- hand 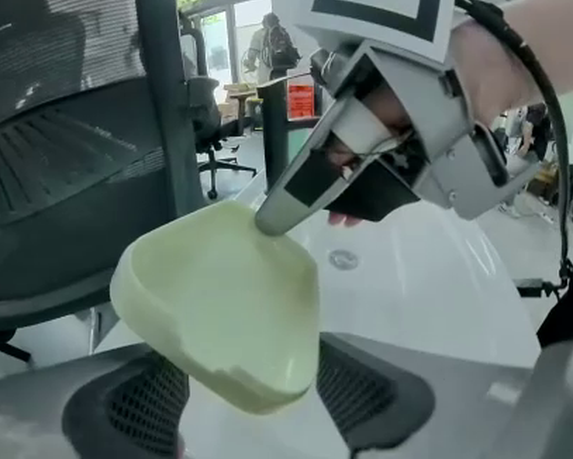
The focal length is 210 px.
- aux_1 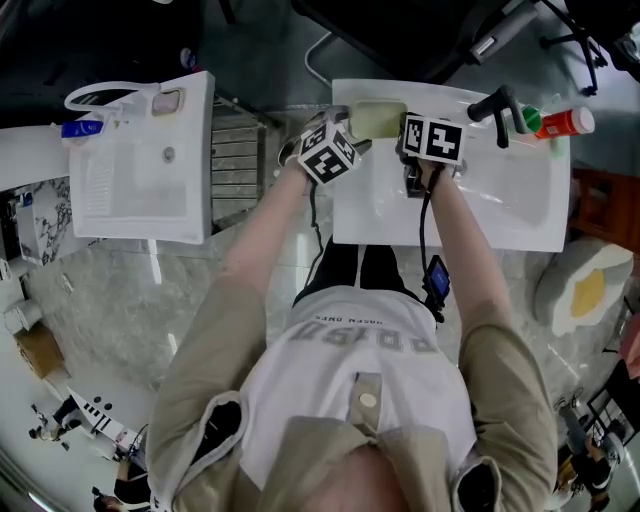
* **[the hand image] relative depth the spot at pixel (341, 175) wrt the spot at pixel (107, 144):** -59 millimeters
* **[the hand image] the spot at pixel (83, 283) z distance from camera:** 172 millimeters
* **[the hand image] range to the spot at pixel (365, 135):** 109 millimeters
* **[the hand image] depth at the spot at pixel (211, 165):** 1382 millimeters
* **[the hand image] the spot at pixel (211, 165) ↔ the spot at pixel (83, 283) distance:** 1347 millimeters
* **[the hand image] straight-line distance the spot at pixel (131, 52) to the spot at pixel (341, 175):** 238 millimeters
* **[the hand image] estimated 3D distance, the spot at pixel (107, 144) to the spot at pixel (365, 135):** 260 millimeters
